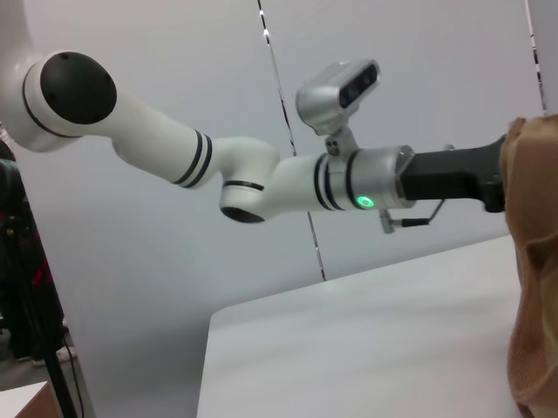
Quick sanity check: pixel (327, 348) more than 1 meter out from the camera?
a) Yes
b) No
b)

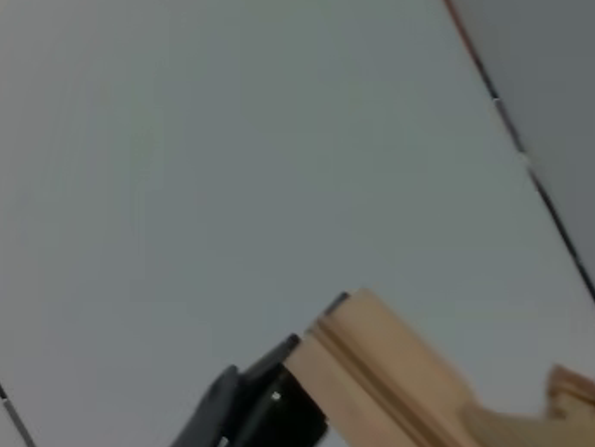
Quick sanity check: pixel (106, 439) more than 0.44 meters out from the camera?
a) No
b) Yes
b)

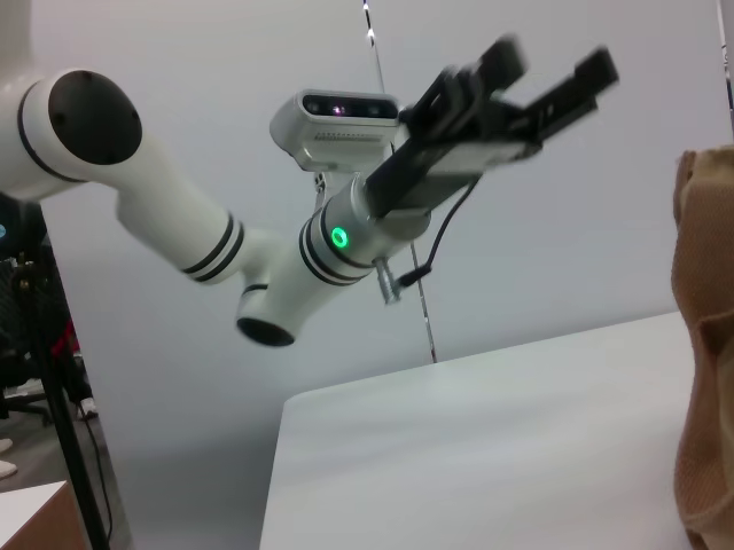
Quick sanity check: pixel (141, 390) more than 0.4 meters out from the camera?
a) Yes
b) No
a)

